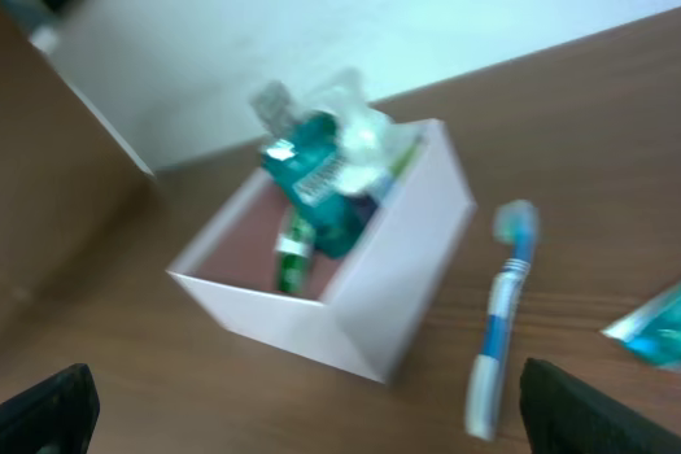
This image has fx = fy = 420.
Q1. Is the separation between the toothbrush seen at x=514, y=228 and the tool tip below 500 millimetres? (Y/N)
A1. Y.

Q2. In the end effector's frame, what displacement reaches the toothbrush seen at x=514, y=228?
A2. Right by 171 millimetres / down by 66 millimetres / forward by 235 millimetres.

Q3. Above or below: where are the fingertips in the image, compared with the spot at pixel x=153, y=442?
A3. Above.

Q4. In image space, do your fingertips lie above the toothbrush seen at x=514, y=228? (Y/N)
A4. N.

